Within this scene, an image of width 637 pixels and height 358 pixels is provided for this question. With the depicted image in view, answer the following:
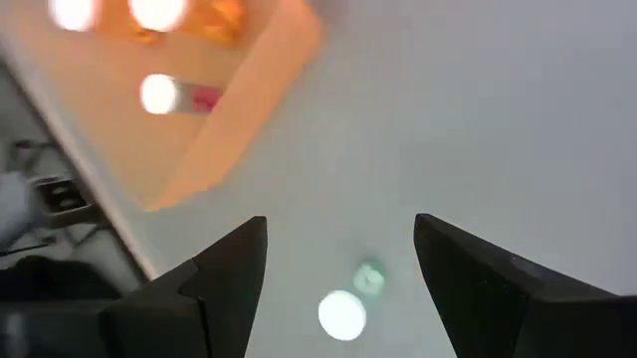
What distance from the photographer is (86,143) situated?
1.224ft

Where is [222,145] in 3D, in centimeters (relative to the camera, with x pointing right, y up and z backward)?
(-7.0, 2.3, -24.2)

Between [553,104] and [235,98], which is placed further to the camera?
[235,98]

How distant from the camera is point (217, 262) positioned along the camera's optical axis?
0.07m

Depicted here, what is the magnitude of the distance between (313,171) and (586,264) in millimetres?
174

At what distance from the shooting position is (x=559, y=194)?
17.3 centimetres

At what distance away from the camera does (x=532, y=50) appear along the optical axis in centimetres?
17.2

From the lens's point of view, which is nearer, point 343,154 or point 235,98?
point 235,98

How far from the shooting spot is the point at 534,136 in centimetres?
17.6

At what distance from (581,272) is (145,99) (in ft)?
0.96

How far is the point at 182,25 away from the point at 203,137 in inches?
2.95

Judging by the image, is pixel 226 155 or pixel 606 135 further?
pixel 226 155

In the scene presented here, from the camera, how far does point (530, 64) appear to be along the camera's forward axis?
17.3 centimetres

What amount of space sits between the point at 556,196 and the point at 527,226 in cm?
2.2

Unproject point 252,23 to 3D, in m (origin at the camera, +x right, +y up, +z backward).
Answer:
(-0.051, 0.122, -0.257)

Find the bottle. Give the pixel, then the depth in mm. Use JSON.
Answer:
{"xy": [343, 310], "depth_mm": 184}

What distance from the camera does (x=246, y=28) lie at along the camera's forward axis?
259 millimetres

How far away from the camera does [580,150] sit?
0.547 ft
